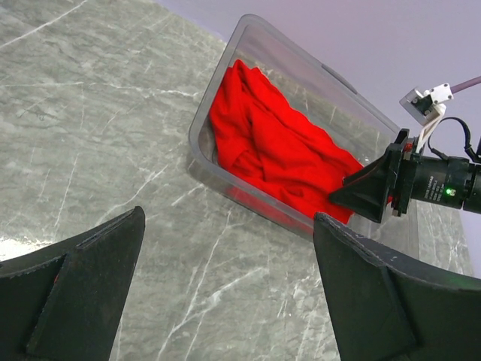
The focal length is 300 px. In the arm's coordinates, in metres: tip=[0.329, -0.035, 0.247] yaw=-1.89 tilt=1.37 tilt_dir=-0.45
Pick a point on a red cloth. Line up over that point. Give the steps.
Red cloth: at (271, 147)
Going straight down, the gripper lands at: (127, 275)
Gap right in the picture: about 0.165 m
Gap up in the picture: about 0.193 m
Picture right, in the arm's axes = (cos(yaw), sin(yaw)) = (cos(-1.89), sin(-1.89)) = (-0.314, -0.949)
Picture up, in the arm's axes = (-sin(yaw), cos(yaw)) = (0.949, -0.314)
Move = gap right * picture right + gap up * picture up = 0.165 * (-0.314, -0.949) + 0.193 * (0.949, -0.314) = (0.131, -0.217) m
Goal = tip + move = (0.329, -0.035) + (0.131, -0.217) = (0.460, -0.252) m
Length of the move = sqrt(0.131^2 + (-0.217)^2) = 0.253 m
Lined up before moving (within 0.02 m)? 0.253 >= 0.02, so no
